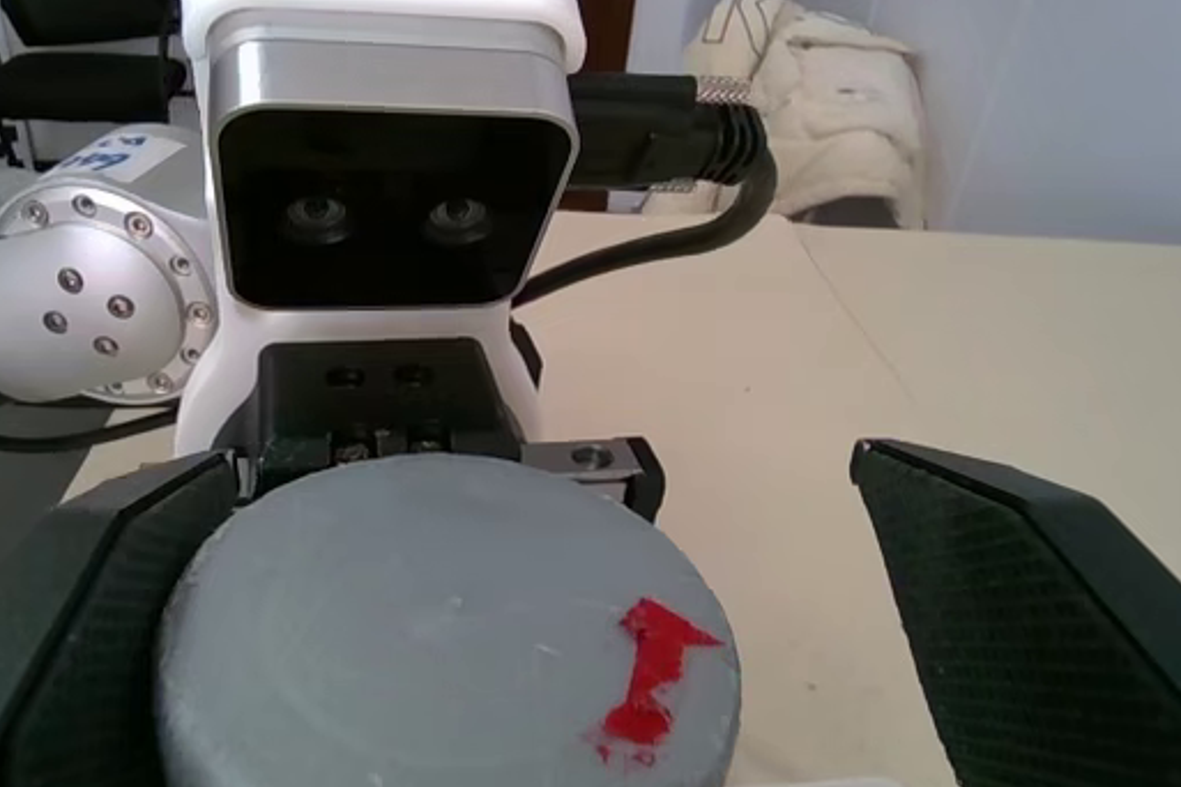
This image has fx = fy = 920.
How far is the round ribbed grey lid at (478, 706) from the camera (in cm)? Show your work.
Physical span ≈ 4.3 cm
Edge pixels: (157, 706), (740, 706)
Apparent span = 740 - 157 = 583 px
Distance = focal length × physical span / apparent span = 920 × 4.3 / 583 = 6.8 cm
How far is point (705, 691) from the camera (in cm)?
6.8
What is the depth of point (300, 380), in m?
0.128
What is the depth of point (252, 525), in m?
0.082
